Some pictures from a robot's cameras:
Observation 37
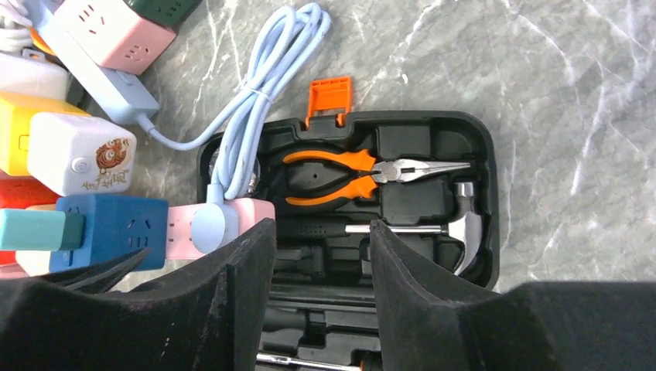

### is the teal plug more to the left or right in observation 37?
left

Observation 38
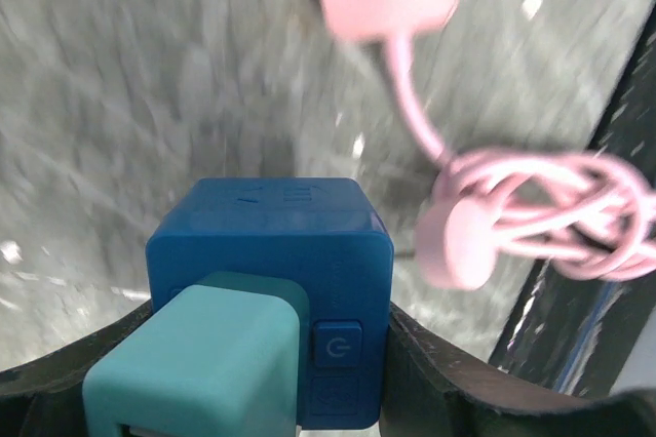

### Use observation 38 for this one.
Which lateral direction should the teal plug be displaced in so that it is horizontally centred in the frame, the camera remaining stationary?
right

